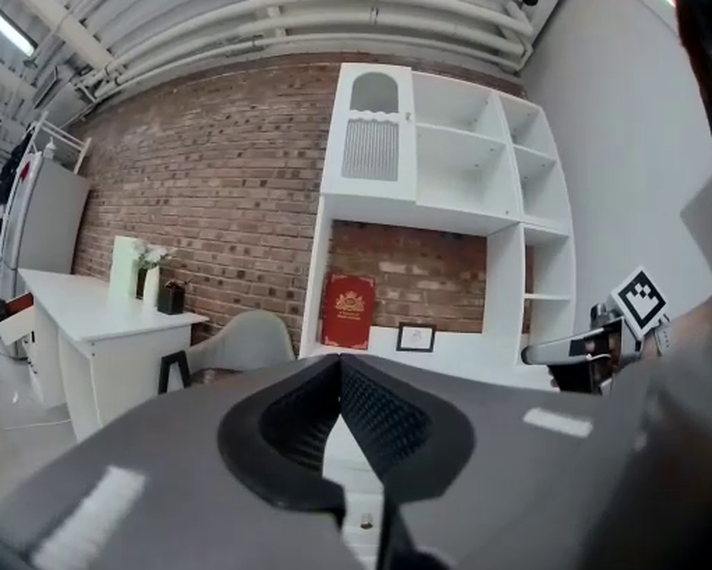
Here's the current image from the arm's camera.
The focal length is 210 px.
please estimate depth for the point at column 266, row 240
925 mm
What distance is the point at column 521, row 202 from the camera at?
631 mm
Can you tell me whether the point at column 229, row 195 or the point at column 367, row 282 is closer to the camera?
the point at column 367, row 282
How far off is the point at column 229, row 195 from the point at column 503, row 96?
1465 mm
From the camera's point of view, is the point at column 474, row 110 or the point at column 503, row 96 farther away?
the point at column 474, row 110
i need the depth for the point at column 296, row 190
930 mm
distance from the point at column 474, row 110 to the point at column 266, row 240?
1234 mm
